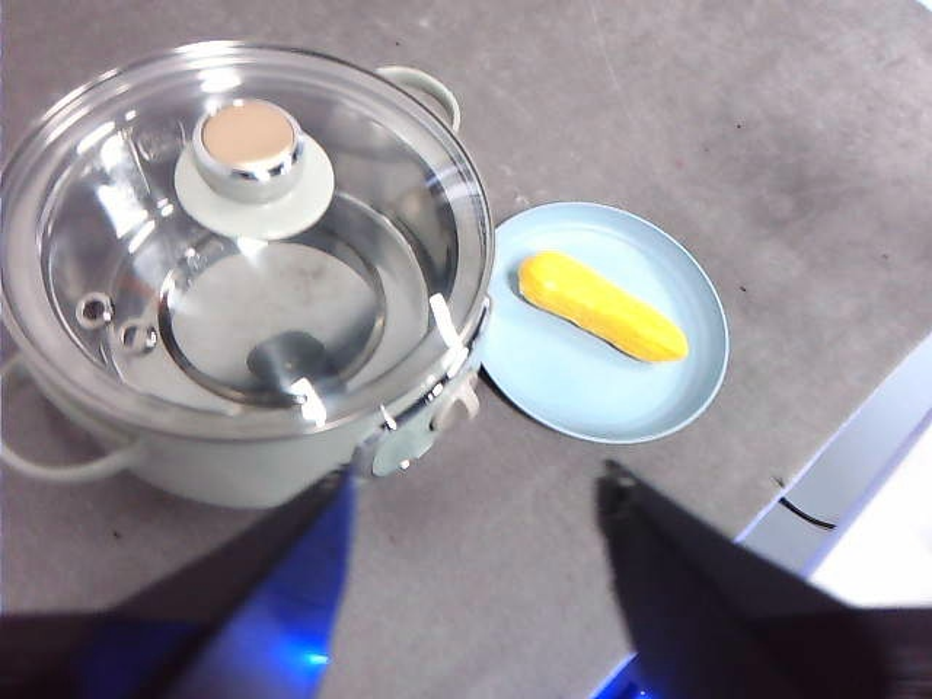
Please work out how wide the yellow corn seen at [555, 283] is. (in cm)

Approx. 3.9 cm

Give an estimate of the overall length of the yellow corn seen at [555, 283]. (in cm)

Approx. 13.5 cm

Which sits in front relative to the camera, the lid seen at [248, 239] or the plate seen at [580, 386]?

The lid

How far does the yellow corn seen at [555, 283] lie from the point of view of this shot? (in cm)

Approx. 47.1 cm

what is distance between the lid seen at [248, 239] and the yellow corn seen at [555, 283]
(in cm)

Approx. 23.6 cm

